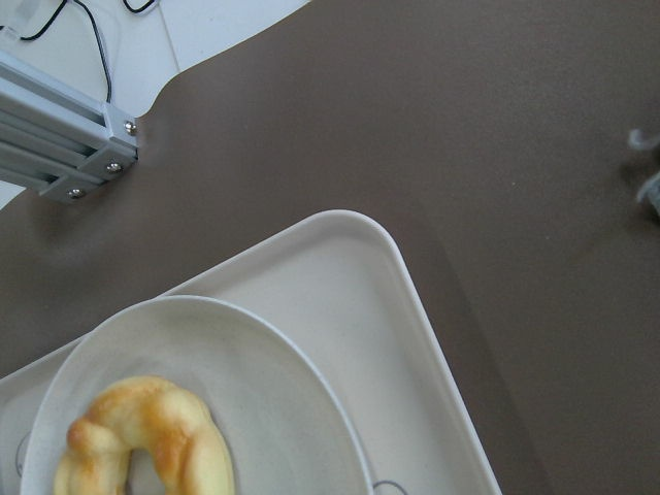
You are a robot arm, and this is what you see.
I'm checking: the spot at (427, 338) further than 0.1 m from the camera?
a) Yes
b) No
a)
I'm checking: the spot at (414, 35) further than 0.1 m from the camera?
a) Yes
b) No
a)
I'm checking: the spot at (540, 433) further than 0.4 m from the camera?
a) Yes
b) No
b)
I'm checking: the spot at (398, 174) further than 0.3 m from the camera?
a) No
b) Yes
a)
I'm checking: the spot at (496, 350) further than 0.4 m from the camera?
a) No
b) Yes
a)
